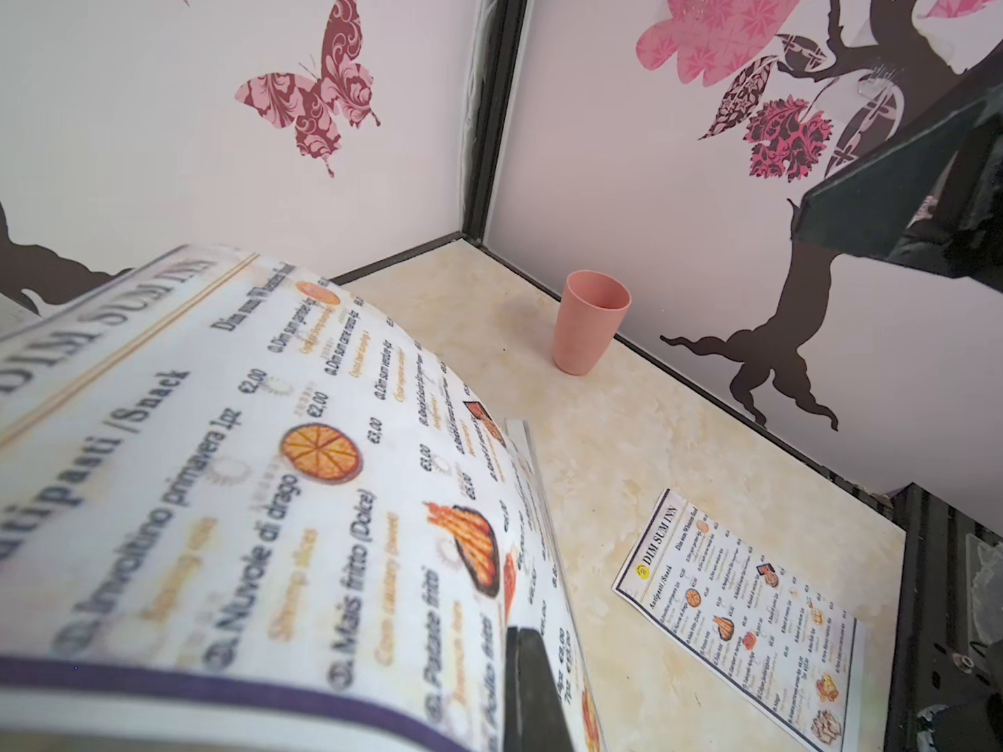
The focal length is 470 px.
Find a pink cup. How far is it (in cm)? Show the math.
Position in the image: (600, 288)
Endpoints: (557, 316), (616, 331)
Size in pixels = sqrt((616 - 557)**2 + (331 - 316)**2) = 61 px
True size ~ 6.9 cm
Distance from the camera = focal length * true size / size in pixels = 470 * 6.9 / 61 = 53.2 cm
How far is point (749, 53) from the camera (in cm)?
50.9
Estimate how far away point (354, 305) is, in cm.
13.9
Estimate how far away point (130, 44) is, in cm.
38.9
